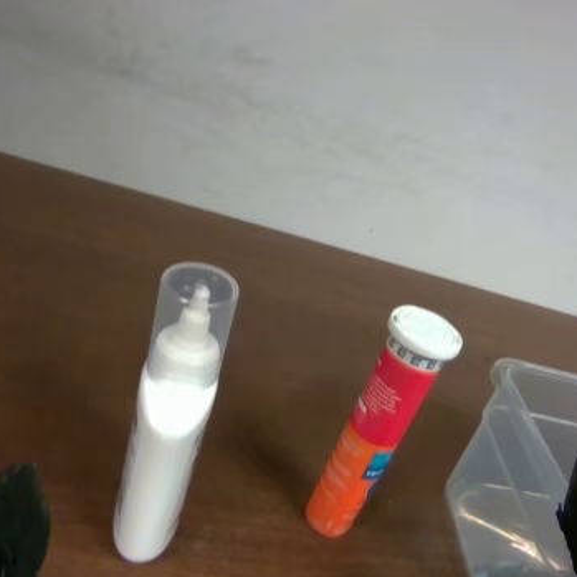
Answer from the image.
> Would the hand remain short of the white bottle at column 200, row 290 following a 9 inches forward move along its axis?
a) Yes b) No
b) No
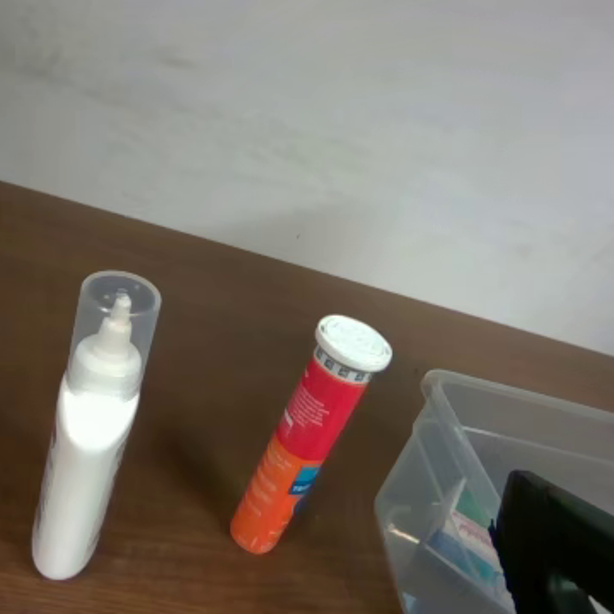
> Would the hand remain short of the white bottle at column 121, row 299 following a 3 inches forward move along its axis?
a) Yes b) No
a) Yes
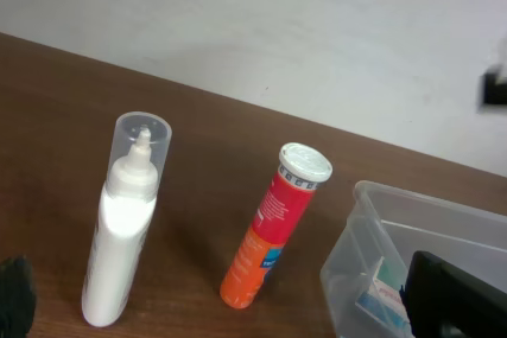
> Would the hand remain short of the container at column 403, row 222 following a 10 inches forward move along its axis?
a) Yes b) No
b) No
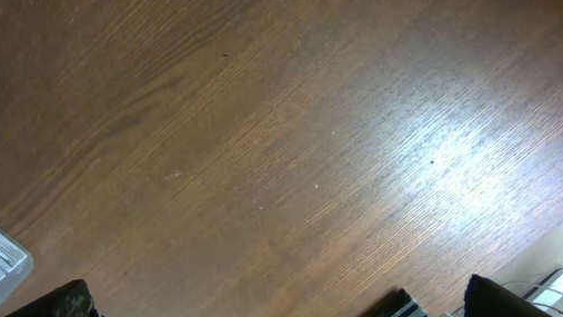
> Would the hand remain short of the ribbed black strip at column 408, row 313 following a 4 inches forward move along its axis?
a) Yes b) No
a) Yes
